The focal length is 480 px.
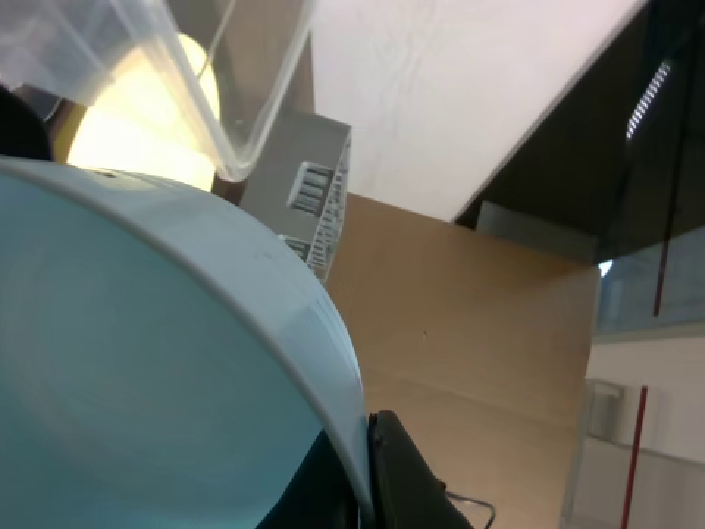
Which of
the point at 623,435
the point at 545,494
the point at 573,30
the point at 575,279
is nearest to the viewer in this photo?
the point at 573,30

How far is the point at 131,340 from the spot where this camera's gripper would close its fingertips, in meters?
0.062

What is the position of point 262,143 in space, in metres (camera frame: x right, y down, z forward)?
(-0.037, -0.050, 0.197)

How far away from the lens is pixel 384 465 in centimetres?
6.9

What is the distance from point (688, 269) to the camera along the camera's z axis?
2261 millimetres

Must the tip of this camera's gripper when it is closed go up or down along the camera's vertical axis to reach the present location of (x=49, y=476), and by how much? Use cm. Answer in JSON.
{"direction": "down", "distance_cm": 2.1}

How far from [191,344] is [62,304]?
3.1 centimetres

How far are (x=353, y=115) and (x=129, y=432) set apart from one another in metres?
0.786

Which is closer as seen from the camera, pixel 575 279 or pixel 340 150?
pixel 340 150

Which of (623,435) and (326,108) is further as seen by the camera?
(623,435)

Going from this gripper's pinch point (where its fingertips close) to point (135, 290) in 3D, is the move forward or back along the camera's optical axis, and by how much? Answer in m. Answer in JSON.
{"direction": "forward", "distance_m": 0.018}

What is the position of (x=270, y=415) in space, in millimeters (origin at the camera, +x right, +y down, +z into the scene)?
(-22, 41, 129)

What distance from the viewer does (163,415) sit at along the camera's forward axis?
0.422 feet

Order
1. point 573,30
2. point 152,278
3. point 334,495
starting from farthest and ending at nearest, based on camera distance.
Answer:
point 573,30 > point 152,278 > point 334,495

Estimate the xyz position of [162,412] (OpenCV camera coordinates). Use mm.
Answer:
(-51, 40, 128)

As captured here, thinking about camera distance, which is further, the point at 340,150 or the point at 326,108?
the point at 326,108

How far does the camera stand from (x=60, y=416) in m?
0.125

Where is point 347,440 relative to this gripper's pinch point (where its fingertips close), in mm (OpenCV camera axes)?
(-1, -9, -27)

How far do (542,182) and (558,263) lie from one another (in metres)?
0.219

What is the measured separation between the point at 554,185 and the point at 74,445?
1.196 m

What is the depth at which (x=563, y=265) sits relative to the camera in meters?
1.215

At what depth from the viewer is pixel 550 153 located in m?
1.012

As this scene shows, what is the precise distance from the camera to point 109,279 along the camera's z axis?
0.112 m

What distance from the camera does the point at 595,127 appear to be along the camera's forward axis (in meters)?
0.888

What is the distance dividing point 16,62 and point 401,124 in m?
0.716

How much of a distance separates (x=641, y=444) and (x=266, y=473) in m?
3.160

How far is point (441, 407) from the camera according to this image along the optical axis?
112.9 centimetres
